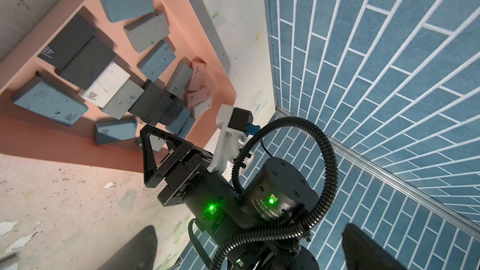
Q1. How far forward must the end effector still travel before its fingertips draw even with the grey eraser located at 145,31?
A1. 159mm.

Q2. quick check: the white eraser located at 113,76 left or right of the tool tip
A2. Left.

Q3. Up or down, in the image from the gripper's camera, to point the fingers at the pale blue eraser located at 158,59?
A3. Up.

